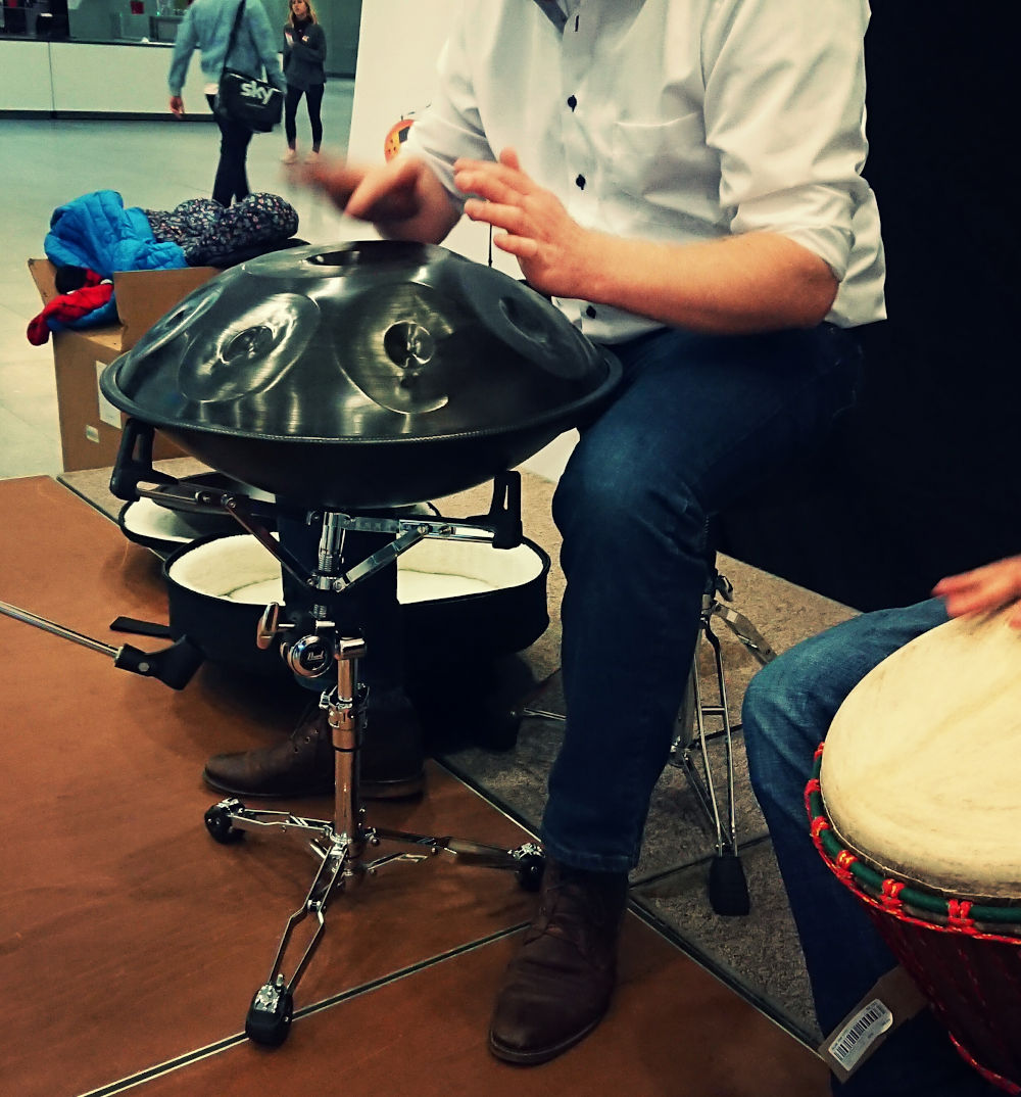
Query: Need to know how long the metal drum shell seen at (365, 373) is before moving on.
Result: 0.52 m
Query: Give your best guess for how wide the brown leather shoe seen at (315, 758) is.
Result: 0.11 m
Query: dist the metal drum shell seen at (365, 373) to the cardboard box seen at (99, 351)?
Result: 1.68 m
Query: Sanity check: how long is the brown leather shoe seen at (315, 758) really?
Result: 0.27 m
